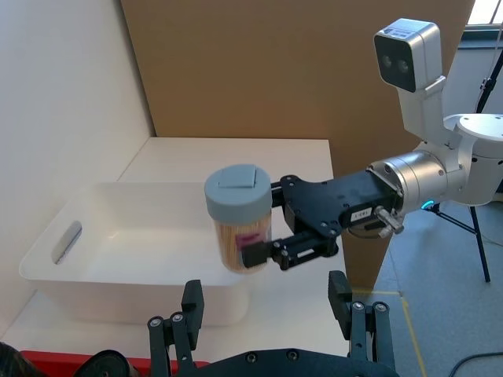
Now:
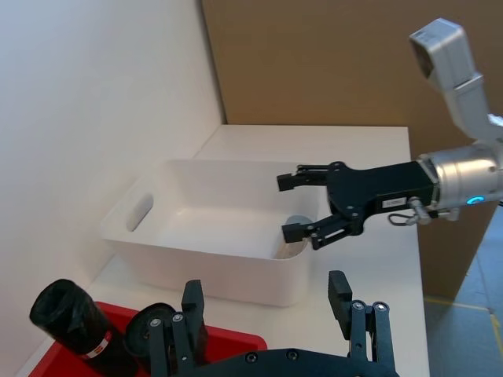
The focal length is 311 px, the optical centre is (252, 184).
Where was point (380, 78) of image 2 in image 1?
[303, 95]
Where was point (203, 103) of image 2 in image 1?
[130, 117]
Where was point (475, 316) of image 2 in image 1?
[390, 301]
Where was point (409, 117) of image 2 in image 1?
[332, 129]
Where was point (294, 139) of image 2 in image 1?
[225, 152]
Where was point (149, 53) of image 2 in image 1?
[68, 67]
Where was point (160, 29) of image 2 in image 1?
[79, 41]
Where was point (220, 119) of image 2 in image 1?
[148, 132]
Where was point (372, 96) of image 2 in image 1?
[296, 112]
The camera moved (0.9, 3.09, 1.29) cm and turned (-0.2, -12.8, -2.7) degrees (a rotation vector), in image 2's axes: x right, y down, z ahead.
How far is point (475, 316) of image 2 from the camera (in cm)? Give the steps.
Same point in image 1: (390, 301)
Lens distortion: small
With the camera's turn undone = (390, 301) rotated by (0.2, 12.8, 2.7) degrees = (477, 325)
Parallax in y = 325 - 316 = 9 px, too small to triangulate
Depth ≈ 98.1 cm
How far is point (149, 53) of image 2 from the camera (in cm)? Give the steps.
Same point in image 1: (68, 67)
Lens distortion: small
With the camera's turn undone = (68, 67) rotated by (0.2, 12.8, 2.7) degrees = (157, 71)
Parallax in y = 71 - 53 = 18 px
Pixels from centre = 71 - 184 = -113 px
Depth = (focal length * move down - pixels from centre * move ahead) / parallax = (311 * 3.09 - (-113) * 1.29) / 18 = (960.99 - (-145.77)) / 18 = 1106.76 / 18 = 61.5 cm
